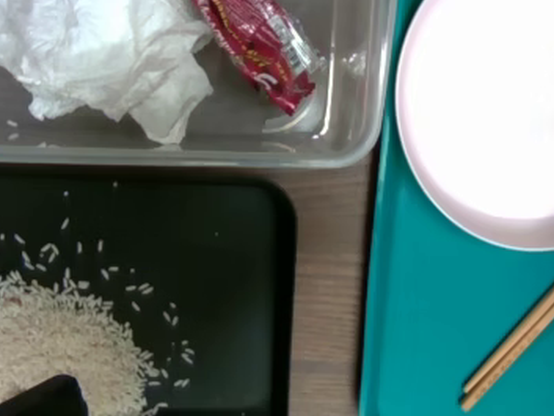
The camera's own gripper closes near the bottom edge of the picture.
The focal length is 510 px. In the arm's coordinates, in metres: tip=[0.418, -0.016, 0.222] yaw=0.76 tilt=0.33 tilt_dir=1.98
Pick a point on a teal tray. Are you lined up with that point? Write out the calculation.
Teal tray: pixel (452, 286)
Where the gripper would land: (287, 227)
Gap right in the image ≈ 0.107 m
Gap up in the image ≈ -0.040 m
Image right, in the arm's axes = (cos(yaw), sin(yaw)) = (cos(0.76), sin(0.76)) = (0.725, 0.689)
Image up, in the arm's axes = (-sin(yaw), cos(yaw)) = (-0.689, 0.725)
Move = gap right × image right + gap up × image up = 0.107 × (0.725, 0.689) + (-0.040) × (-0.689, 0.725) = (0.105, 0.045) m
New position = tip + move = (0.418, -0.016) + (0.105, 0.045) = (0.523, 0.029) m
Length of the move = √(0.105² + 0.045²) = 0.114 m
Lined up (within 0.02 m)? 0.114 ≥ 0.02, so no
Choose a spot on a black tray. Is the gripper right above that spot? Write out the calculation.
Black tray: pixel (198, 231)
Where the gripper would land: (287, 227)
Gap right in the image ≈ -0.054 m
Gap up in the image ≈ -0.002 m
Image right, in the arm's axes = (cos(yaw), sin(yaw)) = (cos(0.76), sin(0.76)) = (0.725, 0.689)
Image up, in the arm's axes = (-sin(yaw), cos(yaw)) = (-0.689, 0.725)
Move = gap right × image right + gap up × image up = -0.054 × (0.725, 0.689) + (-0.002) × (-0.689, 0.725) = (-0.038, -0.039) m
New position = tip + move = (0.418, -0.016) + (-0.038, -0.039) = (0.380, -0.055) m
Length of the move = √((-0.038)² + (-0.039)²) = 0.054 m
Lined up (within 0.02 m)? 0.054 ≥ 0.02, so no
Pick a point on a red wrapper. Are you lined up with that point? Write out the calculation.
Red wrapper: pixel (264, 43)
Where the gripper would land: (287, 227)
Gap right in the image ≈ -0.013 m
Gap up in the image ≈ 0.102 m
Image right, in the arm's axes = (cos(yaw), sin(yaw)) = (cos(0.76), sin(0.76)) = (0.725, 0.689)
Image up, in the arm's axes = (-sin(yaw), cos(yaw)) = (-0.689, 0.725)
Move = gap right × image right + gap up × image up = -0.013 × (0.725, 0.689) + 0.102 × (-0.689, 0.725) = (-0.080, 0.065) m
New position = tip + move = (0.418, -0.016) + (-0.080, 0.065) = (0.338, 0.049) m
Length of the move = √((-0.080)² + 0.065²) = 0.103 m
Lined up (within 0.02 m)? 0.103 ≥ 0.02, so no
